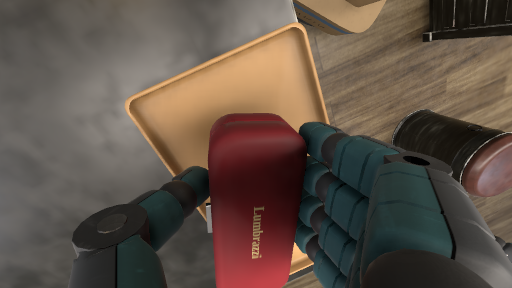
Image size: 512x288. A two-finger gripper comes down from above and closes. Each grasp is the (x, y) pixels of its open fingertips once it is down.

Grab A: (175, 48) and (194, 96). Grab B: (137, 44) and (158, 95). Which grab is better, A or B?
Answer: A

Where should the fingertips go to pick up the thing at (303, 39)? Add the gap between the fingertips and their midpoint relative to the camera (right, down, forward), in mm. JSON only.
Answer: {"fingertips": [[204, 46], [218, 75]], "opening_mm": 27, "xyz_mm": [-40, -75, 185]}

